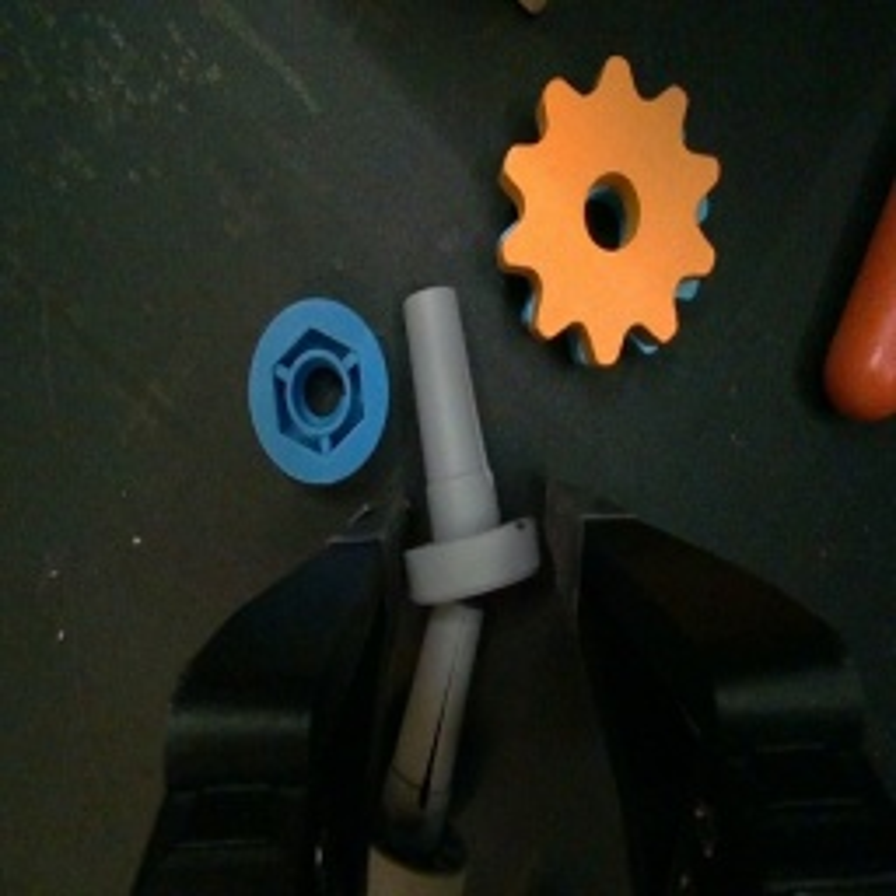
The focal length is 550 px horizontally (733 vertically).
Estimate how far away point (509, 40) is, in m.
0.138
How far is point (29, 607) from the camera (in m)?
0.137
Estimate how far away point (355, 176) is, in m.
0.137
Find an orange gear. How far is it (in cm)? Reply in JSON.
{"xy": [617, 148], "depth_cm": 12.6}
